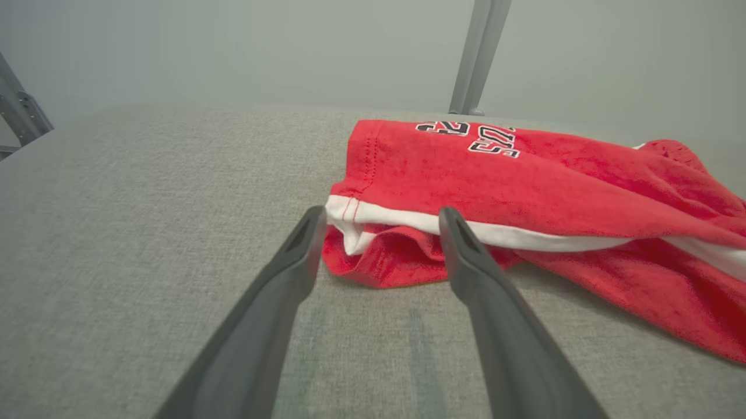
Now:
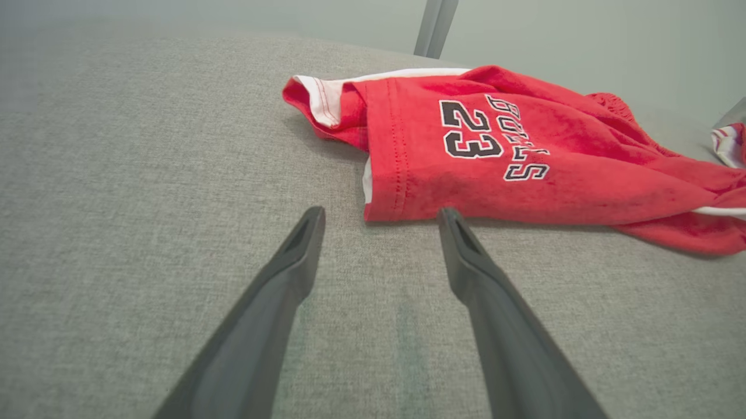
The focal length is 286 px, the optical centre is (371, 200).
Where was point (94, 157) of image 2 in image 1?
[108, 342]
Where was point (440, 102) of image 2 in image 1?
moved
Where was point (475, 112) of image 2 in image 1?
moved
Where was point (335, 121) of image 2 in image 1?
moved
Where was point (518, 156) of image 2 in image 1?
moved
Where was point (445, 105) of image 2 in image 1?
moved
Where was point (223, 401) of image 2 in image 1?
on the gripper
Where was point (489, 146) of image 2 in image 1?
moved
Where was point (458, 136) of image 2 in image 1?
moved
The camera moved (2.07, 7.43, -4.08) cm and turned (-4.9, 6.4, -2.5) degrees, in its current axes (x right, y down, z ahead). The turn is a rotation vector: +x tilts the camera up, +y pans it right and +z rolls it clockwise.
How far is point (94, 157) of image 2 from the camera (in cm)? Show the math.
Match in image 1: (108, 342)
Lens distortion: too large to triangulate
Depth ≈ 15.6 cm
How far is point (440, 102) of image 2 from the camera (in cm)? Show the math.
Match in image 1: it moved, so can't triangulate
Depth ≈ 15.9 cm
